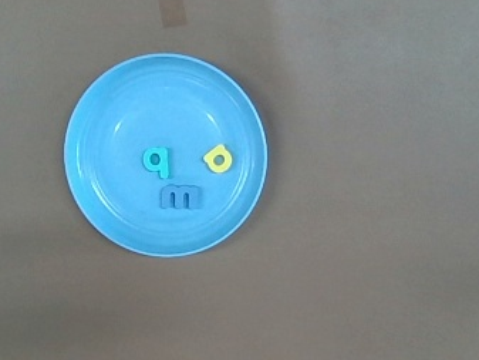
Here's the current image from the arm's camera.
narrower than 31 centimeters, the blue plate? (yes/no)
yes
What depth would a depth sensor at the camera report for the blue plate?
55.3 centimeters
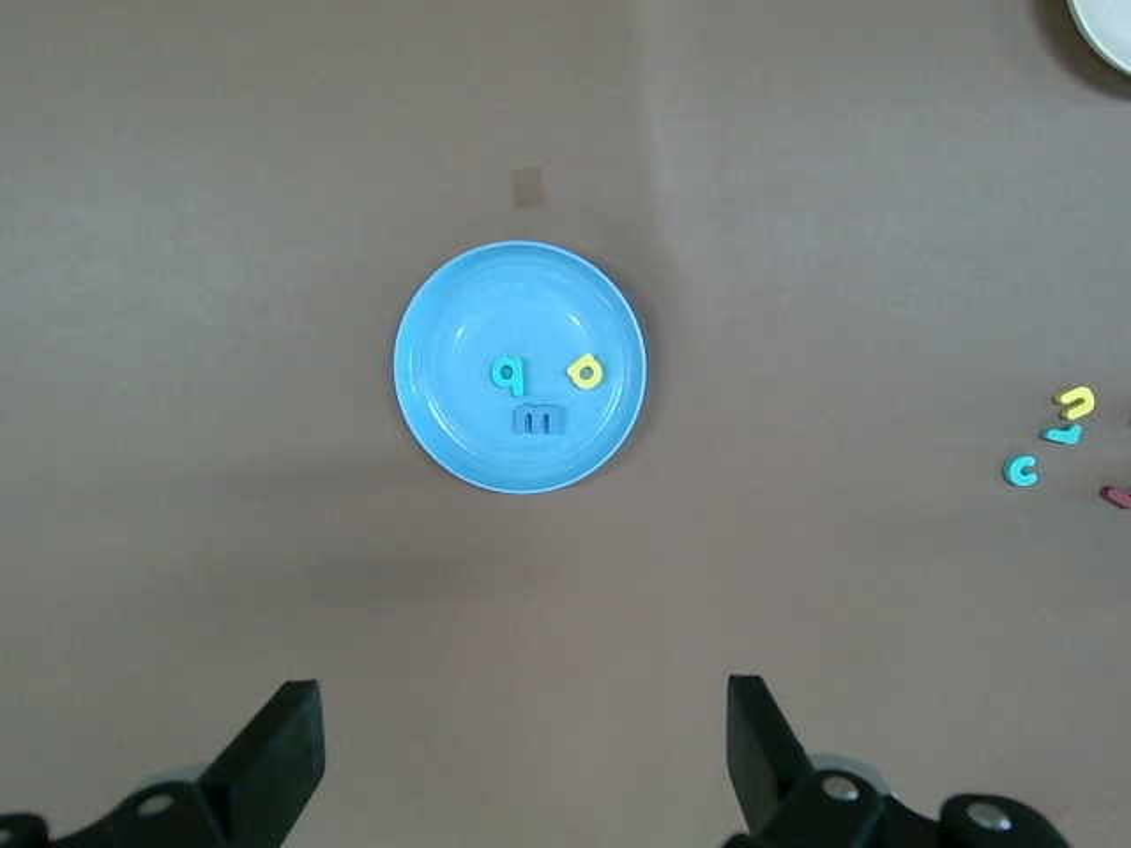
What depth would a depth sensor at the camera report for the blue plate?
55.2 centimeters
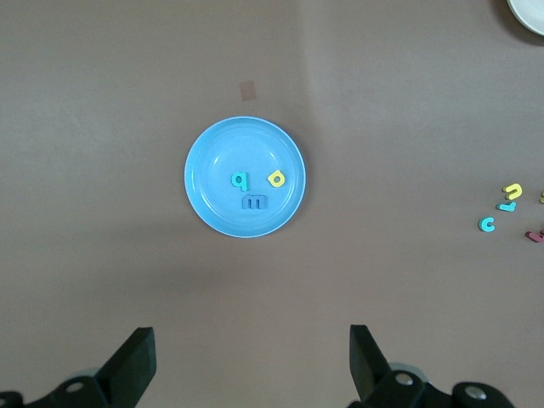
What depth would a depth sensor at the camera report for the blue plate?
55.3 centimeters
